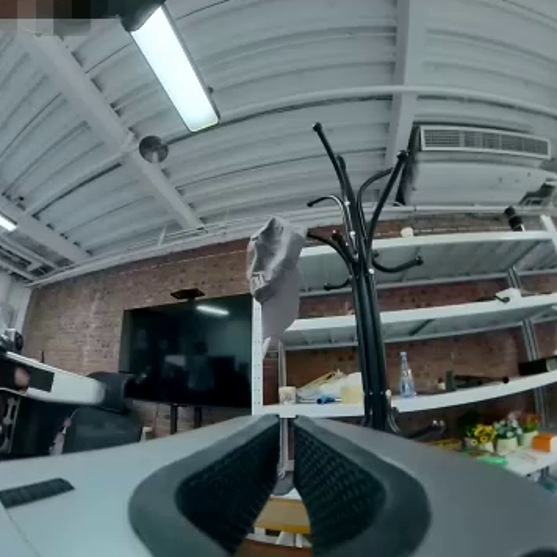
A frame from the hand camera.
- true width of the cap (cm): 10.7
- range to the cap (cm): 47.6
